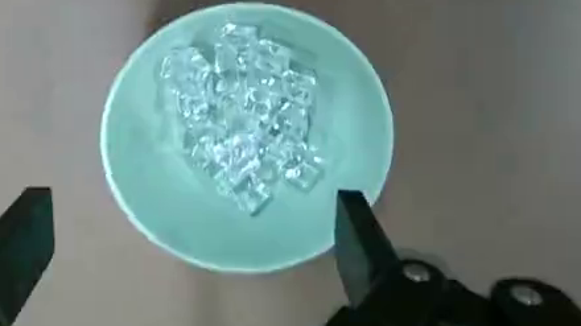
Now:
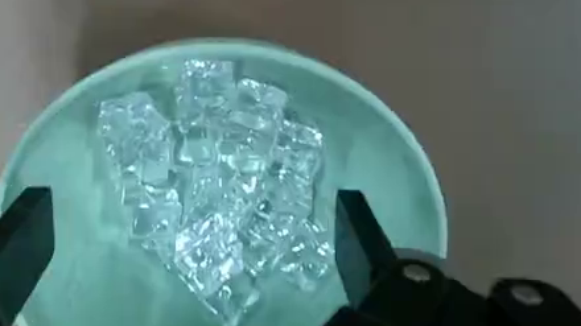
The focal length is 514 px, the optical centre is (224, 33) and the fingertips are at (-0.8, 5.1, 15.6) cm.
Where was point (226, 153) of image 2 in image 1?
[249, 90]
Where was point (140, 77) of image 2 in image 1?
[192, 33]
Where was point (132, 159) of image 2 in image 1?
[184, 94]
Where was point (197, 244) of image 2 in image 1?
[226, 156]
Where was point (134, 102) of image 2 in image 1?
[186, 53]
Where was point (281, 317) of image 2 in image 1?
[284, 206]
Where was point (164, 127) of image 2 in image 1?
[206, 72]
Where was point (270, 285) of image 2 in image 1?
[277, 185]
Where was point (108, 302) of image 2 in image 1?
[165, 193]
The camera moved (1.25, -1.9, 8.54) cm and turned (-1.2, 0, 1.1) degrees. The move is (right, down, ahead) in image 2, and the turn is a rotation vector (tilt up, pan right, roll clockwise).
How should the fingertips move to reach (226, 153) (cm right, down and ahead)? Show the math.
Same point in image 1: (249, 90)
Lens distortion: small
Without the rotation = (249, 90) rotated by (1.2, 0, -1.1) degrees = (250, 79)
Parallax in y = 79 - 153 = -74 px
Pixels from centre = 79 - 33 = 46 px
Depth = (focal length * move down - pixels from centre * move ahead) / parallax = (514 * (-1.9) - 46 * 8.54) / (-74) = (-976.6 - 392.84) / (-74) = -1369.44 / (-74) = 18.5 cm
Right of the camera = (x - centre x) * depth / focal length = (226 - 224) * 18.5 / 514 = 0.1 cm
Down from the camera = (y - centre y) * depth / focal length = (153 - 33) * 18.5 / 514 = 4.3 cm
Offset = (right, down, depth) - fingertips = (0.1, 4.3, 18.5) - (-0.8, 5.1, 15.6) = (0.9, -0.8, 2.9) cm
Between the fingers? no
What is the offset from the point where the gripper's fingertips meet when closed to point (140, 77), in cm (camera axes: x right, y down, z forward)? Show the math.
Same point in image 1: (192, 33)
Lens distortion: small
Without the rotation = (192, 33) rotated by (1.2, 0, -1.1) degrees = (192, 23)
Parallax in y = 23 - 77 = -54 px
Pixels from centre = 23 - 33 = -10 px
Depth = (focal length * move down - pixels from centre * move ahead) / parallax = (514 * (-1.9) - (-10) * 8.54) / (-54) = (-976.6 - (-85.4)) / (-54) = -891.2 / (-54) = 16.5 cm
Right of the camera = (x - centre x) * depth / focal length = (140 - 224) * 16.5 / 514 = -2.7 cm
Down from the camera = (y - centre y) * depth / focal length = (77 - 33) * 16.5 / 514 = 1.4 cm
Offset = (right, down, depth) - fingertips = (-2.7, 1.4, 16.5) - (-0.8, 5.1, 15.6) = (-1.9, -3.7, 0.9) cm
Between the fingers? no
